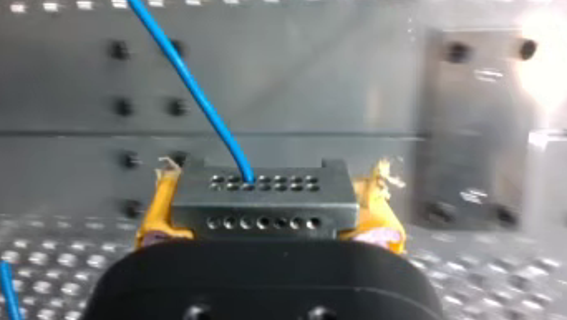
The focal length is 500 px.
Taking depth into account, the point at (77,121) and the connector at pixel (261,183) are 19.7 cm apart.
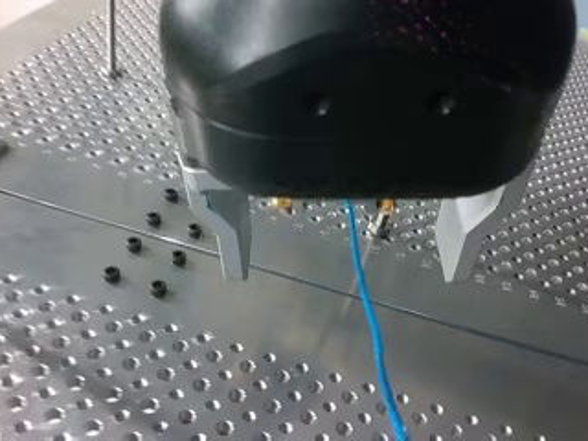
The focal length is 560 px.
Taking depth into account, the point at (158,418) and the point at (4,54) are 41.4 cm apart.
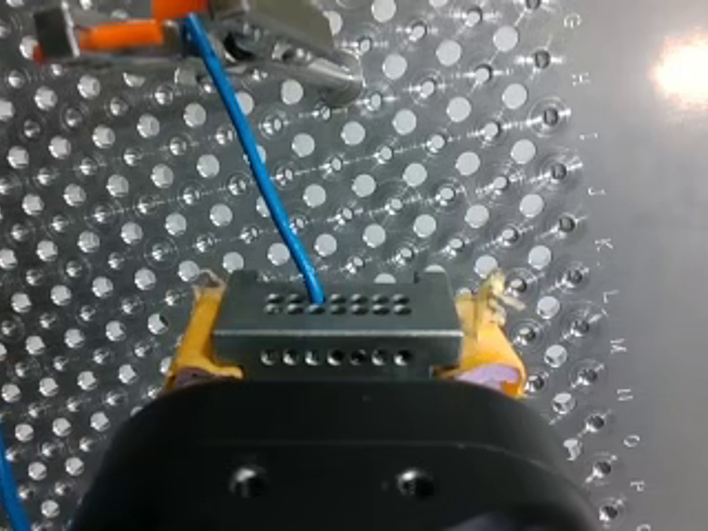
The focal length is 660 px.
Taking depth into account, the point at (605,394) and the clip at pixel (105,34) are 23.2 cm apart.
